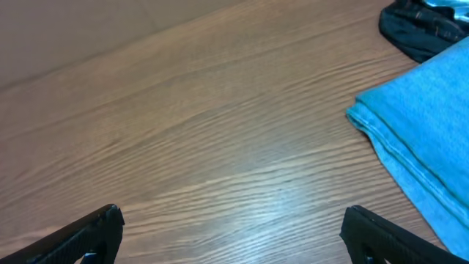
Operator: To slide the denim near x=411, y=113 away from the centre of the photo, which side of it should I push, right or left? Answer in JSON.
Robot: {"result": "left"}
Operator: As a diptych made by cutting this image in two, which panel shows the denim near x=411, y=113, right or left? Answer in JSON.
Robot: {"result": "right"}
